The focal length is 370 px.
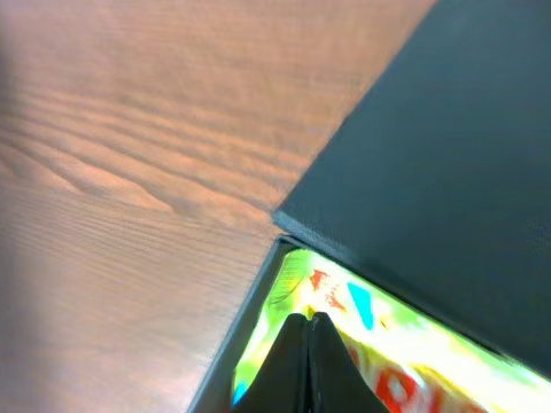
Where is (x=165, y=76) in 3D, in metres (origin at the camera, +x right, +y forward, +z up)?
(-0.074, 0.257, 0.088)

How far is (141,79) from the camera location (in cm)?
26.5

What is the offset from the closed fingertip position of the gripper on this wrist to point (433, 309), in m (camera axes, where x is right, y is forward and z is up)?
(0.040, 0.012, 0.004)

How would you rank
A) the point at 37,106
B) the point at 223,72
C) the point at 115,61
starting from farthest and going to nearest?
the point at 37,106 → the point at 115,61 → the point at 223,72

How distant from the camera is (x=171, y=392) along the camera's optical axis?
227mm

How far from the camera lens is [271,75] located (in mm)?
225

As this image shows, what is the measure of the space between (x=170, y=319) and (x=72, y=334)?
81 millimetres

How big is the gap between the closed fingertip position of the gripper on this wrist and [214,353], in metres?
0.140

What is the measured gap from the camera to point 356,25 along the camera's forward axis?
20.7 cm

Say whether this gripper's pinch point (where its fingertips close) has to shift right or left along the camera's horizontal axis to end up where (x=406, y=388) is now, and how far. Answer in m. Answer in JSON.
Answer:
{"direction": "right", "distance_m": 0.040}

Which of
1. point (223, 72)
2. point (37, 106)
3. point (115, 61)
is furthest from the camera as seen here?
point (37, 106)

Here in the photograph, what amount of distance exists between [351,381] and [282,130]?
17.1cm

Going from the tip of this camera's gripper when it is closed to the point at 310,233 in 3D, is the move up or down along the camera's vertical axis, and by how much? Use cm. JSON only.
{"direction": "up", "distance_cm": 2.6}

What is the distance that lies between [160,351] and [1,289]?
15.2cm

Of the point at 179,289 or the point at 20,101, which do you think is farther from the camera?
the point at 20,101

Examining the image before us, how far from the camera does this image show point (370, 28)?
203 millimetres

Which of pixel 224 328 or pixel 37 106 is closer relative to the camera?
pixel 224 328

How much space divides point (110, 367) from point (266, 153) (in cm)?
17.1

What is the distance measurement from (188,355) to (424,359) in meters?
0.145

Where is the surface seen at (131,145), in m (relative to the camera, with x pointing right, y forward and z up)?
(-0.098, 0.262, 0.042)

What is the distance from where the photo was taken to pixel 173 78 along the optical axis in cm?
25.4

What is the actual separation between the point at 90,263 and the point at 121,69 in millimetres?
139

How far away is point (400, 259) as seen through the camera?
0.113 metres

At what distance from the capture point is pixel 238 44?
0.237 meters

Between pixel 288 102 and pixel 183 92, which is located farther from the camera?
pixel 183 92

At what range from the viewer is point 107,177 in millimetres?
267

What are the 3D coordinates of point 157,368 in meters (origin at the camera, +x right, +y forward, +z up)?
(-0.071, 0.232, -0.099)
